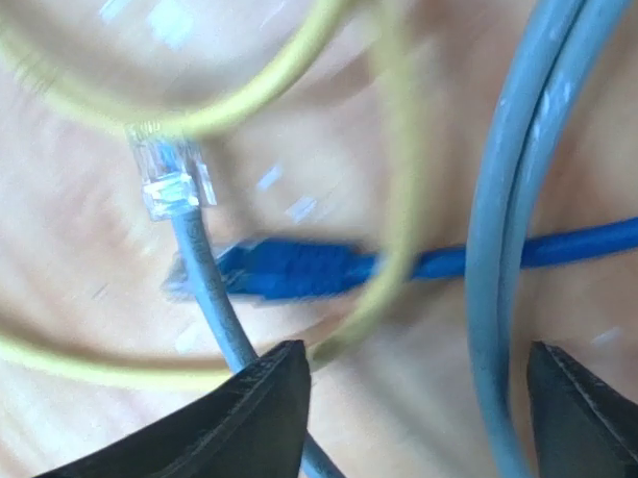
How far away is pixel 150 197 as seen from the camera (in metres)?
0.166

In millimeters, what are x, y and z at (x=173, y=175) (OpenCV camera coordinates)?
(-32, -14, 161)

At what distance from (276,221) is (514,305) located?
0.058 meters

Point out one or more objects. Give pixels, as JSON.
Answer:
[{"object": "grey cable", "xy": [491, 221]}]

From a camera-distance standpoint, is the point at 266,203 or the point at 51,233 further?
the point at 51,233

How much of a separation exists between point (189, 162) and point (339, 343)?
55mm

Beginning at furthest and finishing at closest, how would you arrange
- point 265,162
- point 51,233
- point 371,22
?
1. point 51,233
2. point 265,162
3. point 371,22

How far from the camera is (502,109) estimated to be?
12.7 cm

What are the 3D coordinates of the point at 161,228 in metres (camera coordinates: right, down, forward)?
(-0.038, -0.002, 0.174)

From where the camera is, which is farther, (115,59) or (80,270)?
(80,270)

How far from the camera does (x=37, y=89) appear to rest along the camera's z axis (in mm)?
173

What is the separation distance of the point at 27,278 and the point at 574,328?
147 millimetres

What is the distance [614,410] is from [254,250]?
0.299ft

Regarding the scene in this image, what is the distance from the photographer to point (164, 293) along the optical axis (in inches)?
7.15

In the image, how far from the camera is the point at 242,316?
6.90 inches

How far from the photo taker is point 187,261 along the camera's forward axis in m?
0.163

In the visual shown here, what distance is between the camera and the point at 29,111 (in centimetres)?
17.6

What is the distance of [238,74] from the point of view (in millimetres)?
151
